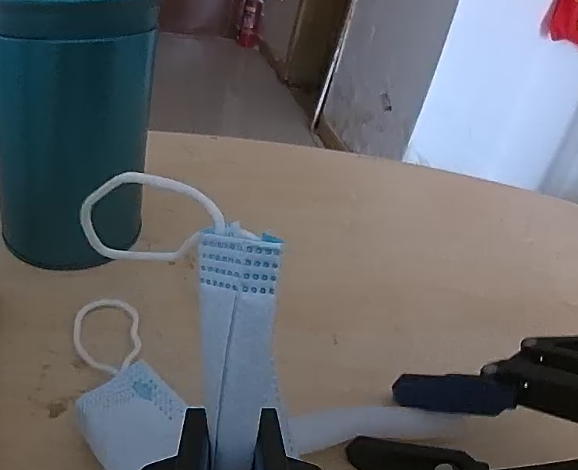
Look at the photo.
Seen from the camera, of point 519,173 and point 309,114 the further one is point 309,114.
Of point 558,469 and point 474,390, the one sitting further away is point 474,390.
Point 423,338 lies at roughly 10 inches from the camera.
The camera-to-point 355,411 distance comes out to 8 inches.
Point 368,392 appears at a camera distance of 9 inches.
